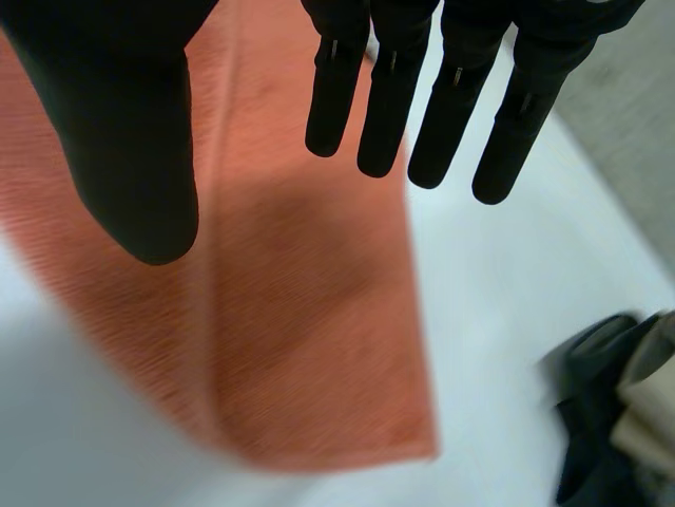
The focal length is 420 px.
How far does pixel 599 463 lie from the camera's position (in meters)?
0.242

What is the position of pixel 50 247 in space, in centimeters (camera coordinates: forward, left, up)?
(16.2, 11.1, 0.1)

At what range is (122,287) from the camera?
0.168m

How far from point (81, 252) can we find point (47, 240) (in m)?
0.013

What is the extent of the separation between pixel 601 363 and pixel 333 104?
9.17 inches

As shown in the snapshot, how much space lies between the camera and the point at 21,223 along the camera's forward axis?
6.32 inches

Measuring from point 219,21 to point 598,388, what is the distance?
1.066 ft

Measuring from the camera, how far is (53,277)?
159 mm

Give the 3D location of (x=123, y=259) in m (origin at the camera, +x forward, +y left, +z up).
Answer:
(0.172, 0.087, -0.004)

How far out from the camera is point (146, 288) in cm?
17.2

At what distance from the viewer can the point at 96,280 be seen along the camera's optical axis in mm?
165

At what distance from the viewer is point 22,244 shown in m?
0.158

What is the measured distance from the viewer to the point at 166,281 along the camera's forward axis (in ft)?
0.578

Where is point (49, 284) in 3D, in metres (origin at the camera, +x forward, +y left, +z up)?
(0.157, 0.109, -0.013)

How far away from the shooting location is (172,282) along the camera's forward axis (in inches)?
6.98
